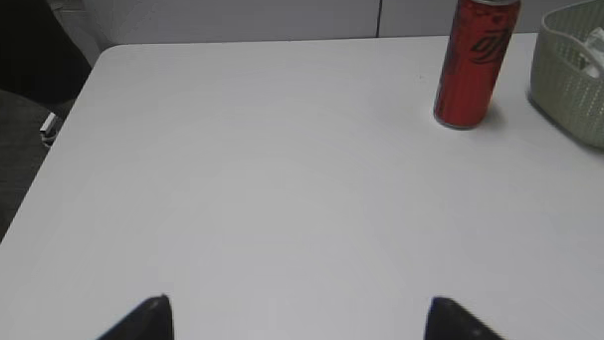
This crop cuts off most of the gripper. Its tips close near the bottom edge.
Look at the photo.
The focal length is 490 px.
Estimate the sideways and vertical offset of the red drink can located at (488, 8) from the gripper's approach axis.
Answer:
Right: 17.2 cm, then up: 8.1 cm.
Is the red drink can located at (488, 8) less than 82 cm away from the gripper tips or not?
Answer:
Yes.
